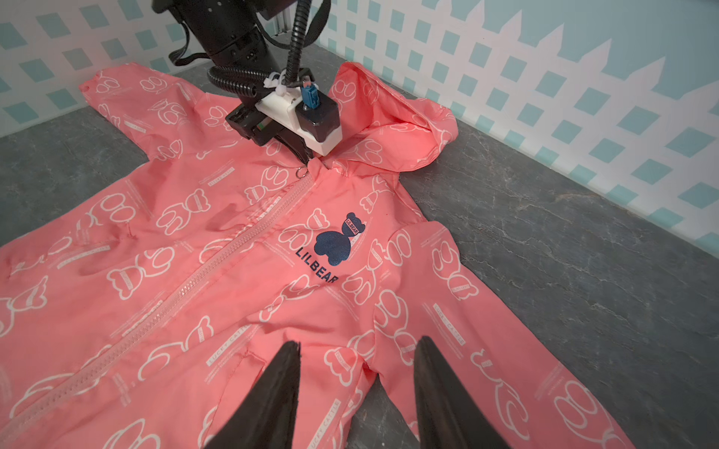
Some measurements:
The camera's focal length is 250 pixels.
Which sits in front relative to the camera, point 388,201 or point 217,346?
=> point 217,346
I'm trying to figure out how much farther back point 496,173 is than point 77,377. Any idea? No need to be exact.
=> around 193 millimetres
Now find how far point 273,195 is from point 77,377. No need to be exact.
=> around 247 millimetres
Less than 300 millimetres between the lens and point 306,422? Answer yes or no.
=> yes
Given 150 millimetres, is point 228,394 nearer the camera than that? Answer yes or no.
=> no
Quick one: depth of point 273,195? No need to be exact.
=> around 355 millimetres
